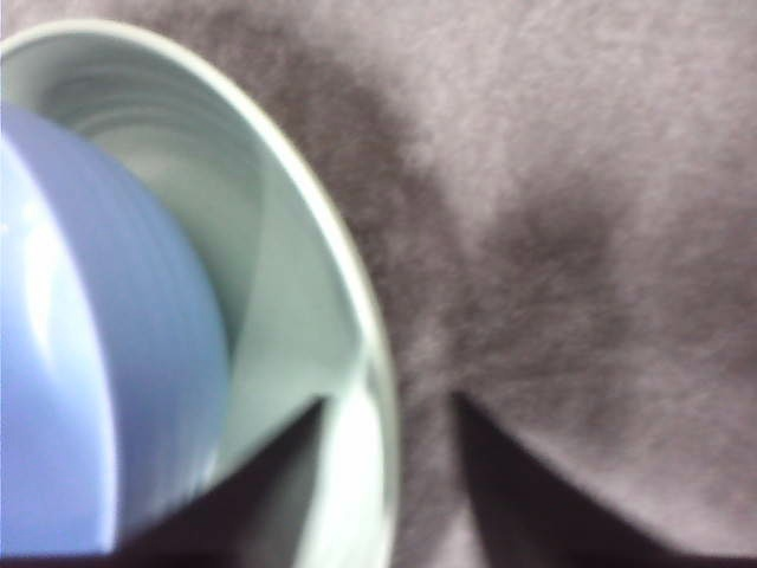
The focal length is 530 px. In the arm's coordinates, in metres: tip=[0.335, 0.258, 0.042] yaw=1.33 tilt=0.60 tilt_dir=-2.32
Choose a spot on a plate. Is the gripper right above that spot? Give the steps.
Plate: at (308, 272)
Going straight down, the gripper lands at: (392, 410)
Error right in the picture ≈ -0.017 m
Error up in the picture ≈ 0.032 m
Picture right, in the arm's axes = (cos(yaw), sin(yaw)) = (cos(1.33), sin(1.33)) = (0.238, 0.971)
Picture up, in the arm's axes = (-sin(yaw), cos(yaw)) = (-0.971, 0.238)
Move = error right · picture right + error up · picture up = -0.017 · (0.238, 0.971) + 0.032 · (-0.971, 0.238) = (-0.035, -0.009) m
Goal = tip + move = (0.335, 0.258) + (-0.035, -0.009) = (0.300, 0.249) m
Length of the move = √((-0.035)² + (-0.009)²) = 0.036 m
Lined up (within 0.02 m)? 0.036 ≥ 0.02, so no
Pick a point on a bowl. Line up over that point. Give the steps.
Bowl: at (82, 356)
Going straight down, the gripper lands at: (392, 410)
Error right in the picture ≈ -0.081 m
Error up in the picture ≈ 0.007 m
Picture right, in the arm's axes = (cos(yaw), sin(yaw)) = (cos(1.33), sin(1.33)) = (0.238, 0.971)
Picture up, in the arm's axes = (-sin(yaw), cos(yaw)) = (-0.971, 0.238)
Move = error right · picture right + error up · picture up = -0.081 · (0.238, 0.971) + 0.007 · (-0.971, 0.238) = (-0.026, -0.077) m
Goal = tip + move = (0.335, 0.258) + (-0.026, -0.077) = (0.309, 0.181) m
Length of the move = √((-0.026)² + (-0.077)²) = 0.081 m
Already lined up (within 0.02 m)? 0.081 ≥ 0.02, so no
